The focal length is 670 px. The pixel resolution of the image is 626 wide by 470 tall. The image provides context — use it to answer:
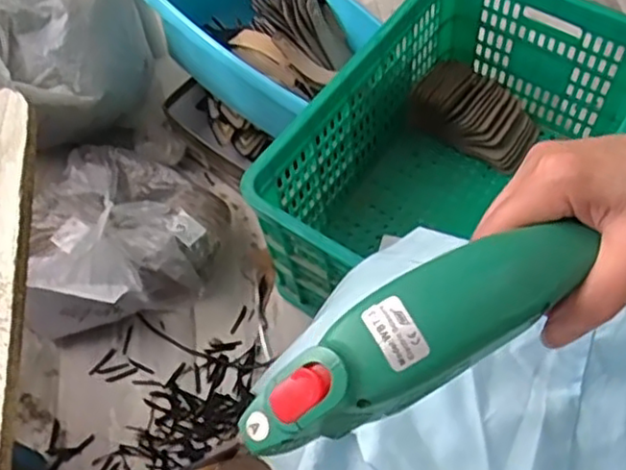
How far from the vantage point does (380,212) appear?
1110 mm

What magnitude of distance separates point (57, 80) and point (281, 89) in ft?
1.026

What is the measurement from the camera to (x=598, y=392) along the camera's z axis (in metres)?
0.415

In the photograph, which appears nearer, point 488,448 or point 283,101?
point 488,448

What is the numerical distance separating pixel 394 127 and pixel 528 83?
0.241m

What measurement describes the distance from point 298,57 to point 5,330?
2.097ft

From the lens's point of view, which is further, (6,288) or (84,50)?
(84,50)

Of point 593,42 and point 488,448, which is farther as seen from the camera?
point 593,42

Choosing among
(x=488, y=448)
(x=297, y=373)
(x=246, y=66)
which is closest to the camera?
(x=297, y=373)

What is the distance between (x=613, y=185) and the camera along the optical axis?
26.5 centimetres

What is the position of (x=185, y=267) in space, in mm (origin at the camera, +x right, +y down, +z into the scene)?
(-179, 45, 968)

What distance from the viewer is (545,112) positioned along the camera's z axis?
1124mm

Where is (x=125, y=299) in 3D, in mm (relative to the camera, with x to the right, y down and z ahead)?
(-263, 90, 971)

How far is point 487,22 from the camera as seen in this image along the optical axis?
1.067 metres

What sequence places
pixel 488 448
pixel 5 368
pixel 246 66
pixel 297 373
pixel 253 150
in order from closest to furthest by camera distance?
pixel 297 373
pixel 488 448
pixel 5 368
pixel 246 66
pixel 253 150

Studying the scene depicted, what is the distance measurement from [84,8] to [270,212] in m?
0.431

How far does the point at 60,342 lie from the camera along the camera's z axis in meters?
1.048

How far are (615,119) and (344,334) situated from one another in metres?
0.958

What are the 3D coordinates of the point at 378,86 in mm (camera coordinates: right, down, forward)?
(101, -227, 1001)

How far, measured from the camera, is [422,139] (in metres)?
1.153

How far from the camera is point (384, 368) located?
23.7 centimetres

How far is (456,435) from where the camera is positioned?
39.6cm

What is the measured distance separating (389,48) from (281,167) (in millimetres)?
260
